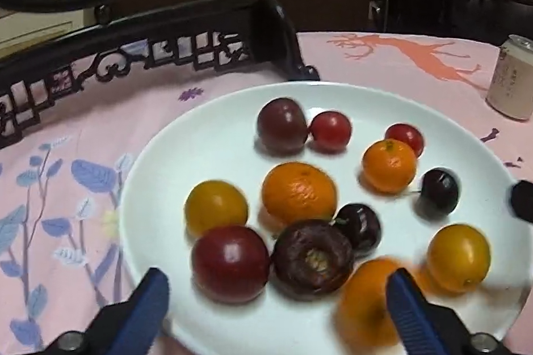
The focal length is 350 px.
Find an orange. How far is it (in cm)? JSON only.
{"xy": [387, 164], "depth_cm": 22.0}
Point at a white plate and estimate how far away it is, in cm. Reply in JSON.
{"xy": [277, 343], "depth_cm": 15.1}
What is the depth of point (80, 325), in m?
0.156
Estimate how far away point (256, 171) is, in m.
0.250
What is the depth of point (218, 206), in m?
0.179
